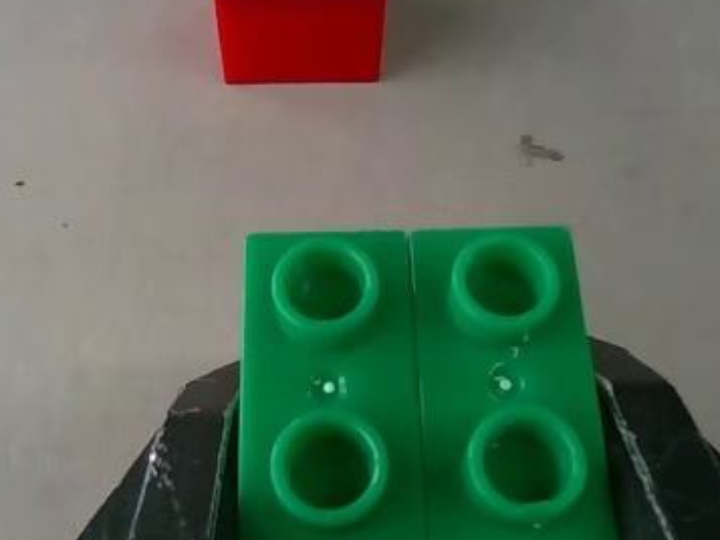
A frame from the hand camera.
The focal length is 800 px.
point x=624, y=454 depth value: 7.2 centimeters
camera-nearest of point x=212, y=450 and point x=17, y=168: point x=212, y=450
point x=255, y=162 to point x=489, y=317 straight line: 8.1 centimeters
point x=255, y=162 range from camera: 14.5 centimeters
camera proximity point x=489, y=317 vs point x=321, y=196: point x=489, y=317
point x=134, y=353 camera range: 12.4 centimeters
